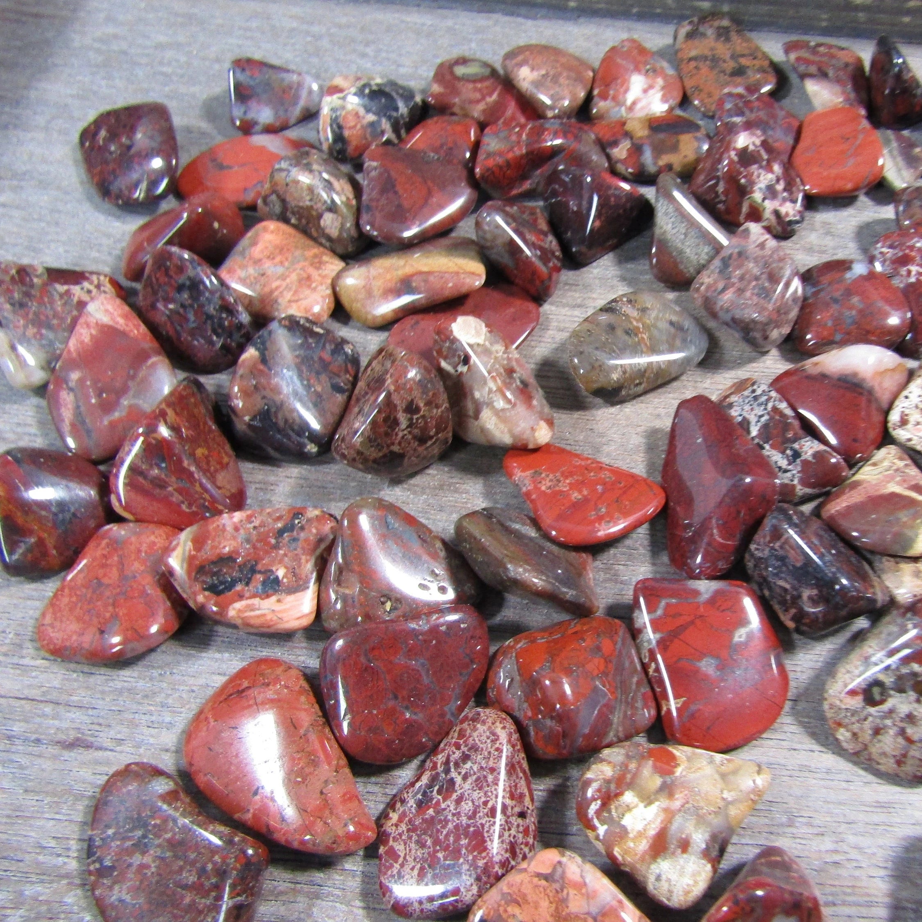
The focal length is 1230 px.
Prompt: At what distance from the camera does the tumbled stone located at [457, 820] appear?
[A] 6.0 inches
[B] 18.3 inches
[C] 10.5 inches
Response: A

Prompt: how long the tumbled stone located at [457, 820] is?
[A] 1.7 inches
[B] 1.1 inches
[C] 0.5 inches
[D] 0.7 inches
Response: B

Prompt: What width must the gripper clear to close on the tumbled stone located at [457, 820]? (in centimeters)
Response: 1.7 centimeters

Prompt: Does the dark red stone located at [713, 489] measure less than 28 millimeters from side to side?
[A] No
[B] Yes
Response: B

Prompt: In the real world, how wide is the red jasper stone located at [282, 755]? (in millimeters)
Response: 17 millimeters

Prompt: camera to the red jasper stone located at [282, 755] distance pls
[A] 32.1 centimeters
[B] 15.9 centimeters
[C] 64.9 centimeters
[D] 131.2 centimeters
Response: B

